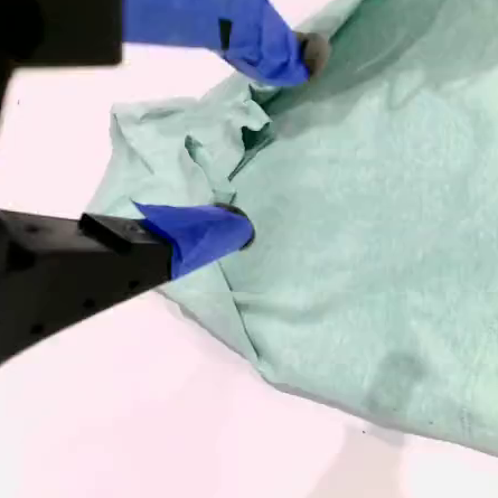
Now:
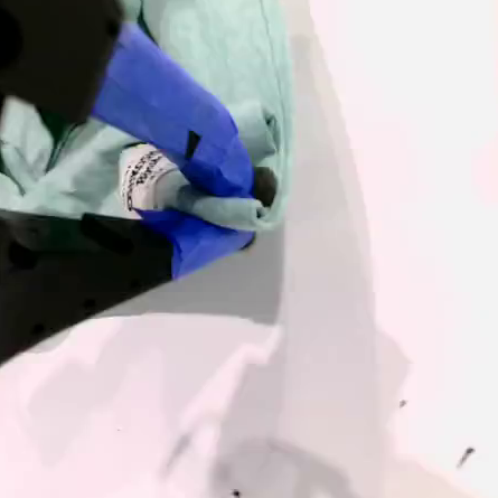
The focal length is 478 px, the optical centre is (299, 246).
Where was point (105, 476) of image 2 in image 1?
[333, 449]
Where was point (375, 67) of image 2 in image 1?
out of view
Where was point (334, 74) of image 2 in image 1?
out of view
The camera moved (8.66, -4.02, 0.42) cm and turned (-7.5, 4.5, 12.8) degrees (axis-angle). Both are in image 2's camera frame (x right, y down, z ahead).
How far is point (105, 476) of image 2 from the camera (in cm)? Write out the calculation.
In image 1: (333, 449)
Lens distortion: too large to triangulate
Depth by eye ≈ 18.6 cm
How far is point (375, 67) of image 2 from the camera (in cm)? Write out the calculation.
In image 1: out of view, so can't triangulate
Depth by eye ≈ 14.3 cm
